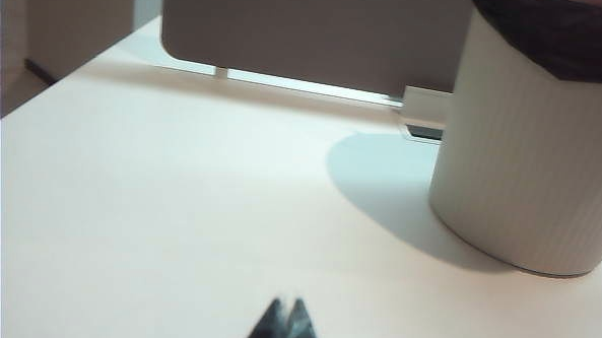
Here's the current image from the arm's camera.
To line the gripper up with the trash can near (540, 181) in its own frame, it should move 0.188 m right and 0.155 m down.
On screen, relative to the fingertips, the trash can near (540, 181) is higher.
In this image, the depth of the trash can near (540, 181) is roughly 0.407 m.
